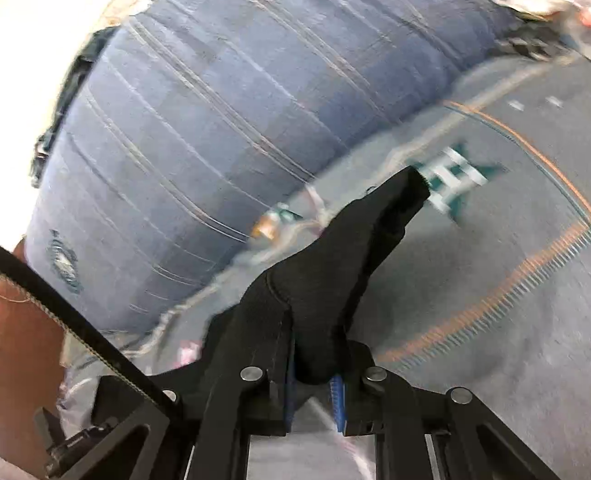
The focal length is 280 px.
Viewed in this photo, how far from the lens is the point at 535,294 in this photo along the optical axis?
0.464 ft

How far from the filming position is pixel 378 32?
1.006ft

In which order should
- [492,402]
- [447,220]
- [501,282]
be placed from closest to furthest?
1. [492,402]
2. [501,282]
3. [447,220]

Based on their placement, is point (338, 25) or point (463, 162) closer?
point (463, 162)

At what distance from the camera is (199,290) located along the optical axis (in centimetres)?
55.1

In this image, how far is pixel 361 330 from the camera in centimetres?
23.5

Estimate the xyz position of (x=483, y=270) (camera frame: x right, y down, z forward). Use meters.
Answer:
(0.145, 0.023, 0.181)

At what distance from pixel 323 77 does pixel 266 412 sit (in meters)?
0.40

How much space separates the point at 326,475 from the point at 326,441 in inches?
1.37

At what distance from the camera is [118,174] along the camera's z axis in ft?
1.42

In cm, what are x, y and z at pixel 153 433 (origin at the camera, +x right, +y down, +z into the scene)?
(-3.5, 4.7, 5.0)

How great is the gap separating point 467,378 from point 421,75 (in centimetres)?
39.4

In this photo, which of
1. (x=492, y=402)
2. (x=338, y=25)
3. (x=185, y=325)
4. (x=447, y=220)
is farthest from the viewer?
(x=185, y=325)

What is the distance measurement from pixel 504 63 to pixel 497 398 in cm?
41.8

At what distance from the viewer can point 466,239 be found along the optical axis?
0.20 metres

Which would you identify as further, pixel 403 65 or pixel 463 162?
pixel 403 65

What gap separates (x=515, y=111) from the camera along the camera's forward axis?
0.704 ft

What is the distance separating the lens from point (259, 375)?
0.07 meters

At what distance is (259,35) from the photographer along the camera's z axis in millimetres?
323

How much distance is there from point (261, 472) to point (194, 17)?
60.5cm

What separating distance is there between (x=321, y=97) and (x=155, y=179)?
0.30 meters

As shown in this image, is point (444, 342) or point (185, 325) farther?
point (185, 325)

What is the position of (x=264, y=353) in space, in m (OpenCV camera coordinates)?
(-0.010, 0.036, 0.084)
